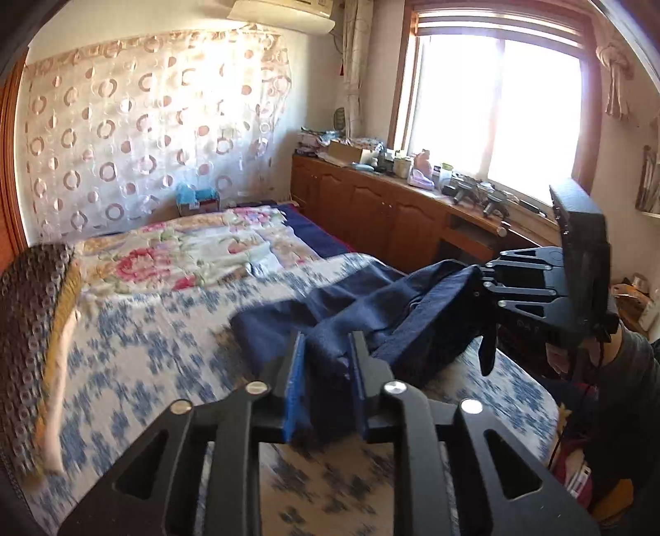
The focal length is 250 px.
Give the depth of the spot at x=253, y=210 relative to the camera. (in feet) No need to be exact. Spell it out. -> Four feet
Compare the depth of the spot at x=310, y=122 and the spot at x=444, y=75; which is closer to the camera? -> The spot at x=444, y=75
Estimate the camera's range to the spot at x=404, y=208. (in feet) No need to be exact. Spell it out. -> Five feet
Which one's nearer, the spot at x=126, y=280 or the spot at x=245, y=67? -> The spot at x=126, y=280
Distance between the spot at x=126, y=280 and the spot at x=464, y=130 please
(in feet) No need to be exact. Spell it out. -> Seven feet
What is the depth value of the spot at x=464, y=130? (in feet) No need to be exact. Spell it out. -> Four feet
